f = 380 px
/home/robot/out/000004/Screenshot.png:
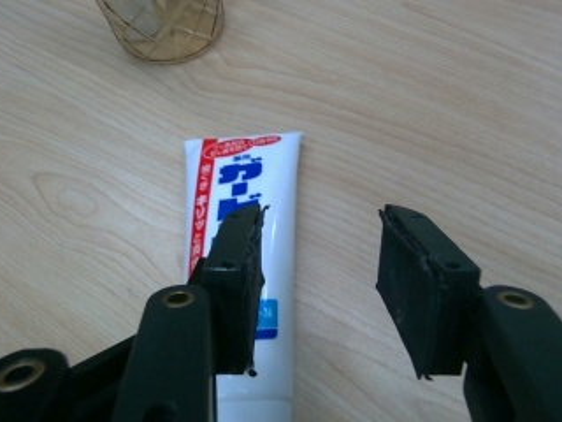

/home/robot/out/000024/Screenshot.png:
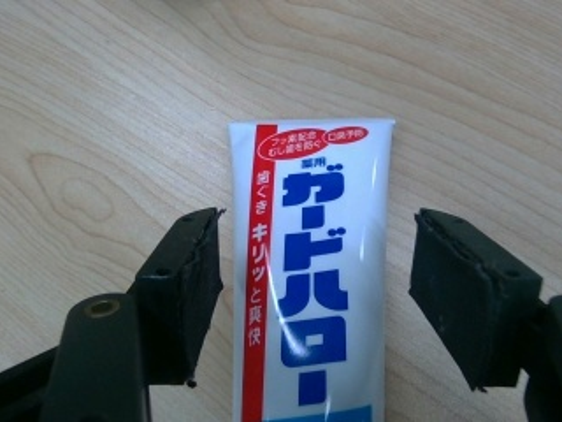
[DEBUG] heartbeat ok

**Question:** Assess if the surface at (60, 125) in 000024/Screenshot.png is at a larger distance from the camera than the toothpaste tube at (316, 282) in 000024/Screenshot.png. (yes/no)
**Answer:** yes

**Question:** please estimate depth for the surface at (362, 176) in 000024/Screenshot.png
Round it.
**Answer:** about 0.12 m

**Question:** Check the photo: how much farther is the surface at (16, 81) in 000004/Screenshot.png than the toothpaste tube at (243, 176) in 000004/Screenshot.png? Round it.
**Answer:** about 0.07 m

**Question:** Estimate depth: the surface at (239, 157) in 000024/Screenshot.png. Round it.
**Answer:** about 0.13 m

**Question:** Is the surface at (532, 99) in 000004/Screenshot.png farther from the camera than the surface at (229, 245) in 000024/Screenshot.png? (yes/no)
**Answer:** yes

